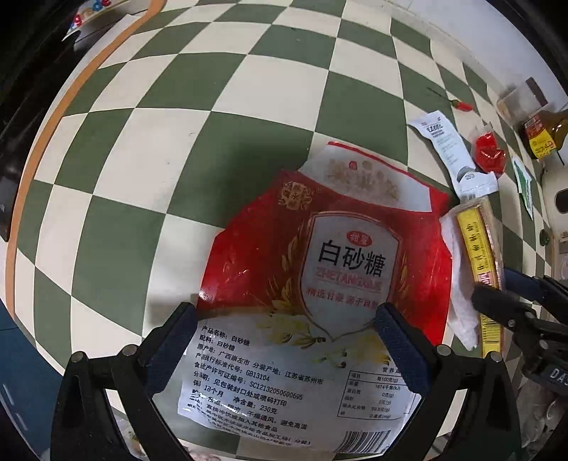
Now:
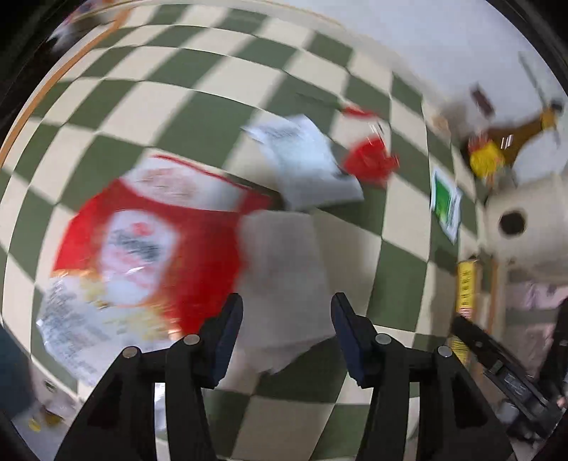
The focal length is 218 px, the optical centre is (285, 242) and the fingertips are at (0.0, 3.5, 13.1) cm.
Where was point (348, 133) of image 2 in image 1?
[466, 128]
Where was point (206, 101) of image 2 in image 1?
[355, 86]
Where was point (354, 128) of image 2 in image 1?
[467, 122]
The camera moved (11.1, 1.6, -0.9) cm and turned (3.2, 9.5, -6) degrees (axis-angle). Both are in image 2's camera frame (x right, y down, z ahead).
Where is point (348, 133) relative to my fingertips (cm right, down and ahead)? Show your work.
In image 1: (466, 128)
Lens distortion: too large to triangulate
Depth ≈ 18.5 cm
Right of the camera ≈ 6.1 cm
Down from the camera ≈ -10.4 cm
Offset = (right, down, depth) - fingertips = (6.1, -10.4, 18.5) - (0.0, 3.5, 13.1) = (6.1, -13.9, 5.4) cm
Between the fingers? no
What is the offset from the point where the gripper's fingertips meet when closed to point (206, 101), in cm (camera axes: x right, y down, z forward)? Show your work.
In image 1: (355, 86)
Lens distortion: too large to triangulate
Depth ≈ 15.0 cm
Right of the camera ≈ -6.8 cm
Down from the camera ≈ -12.2 cm
Offset = (right, down, depth) - fingertips = (-6.8, -12.2, 15.0) - (0.0, 3.5, 13.1) = (-6.8, -15.7, 1.9) cm
Between the fingers? no
